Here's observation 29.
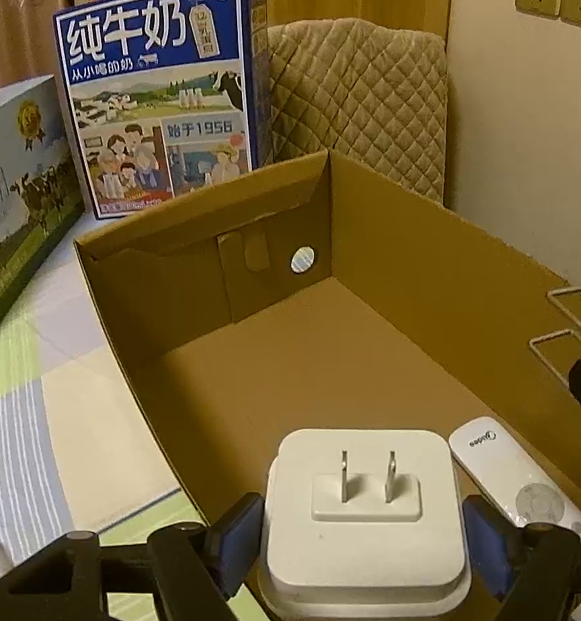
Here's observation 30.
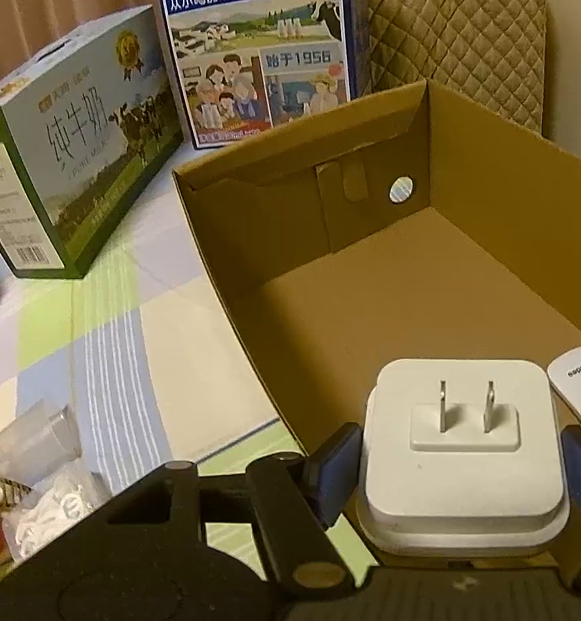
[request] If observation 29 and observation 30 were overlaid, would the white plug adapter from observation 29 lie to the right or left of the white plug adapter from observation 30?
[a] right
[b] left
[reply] b
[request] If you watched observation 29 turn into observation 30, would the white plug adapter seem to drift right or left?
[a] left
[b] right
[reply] b
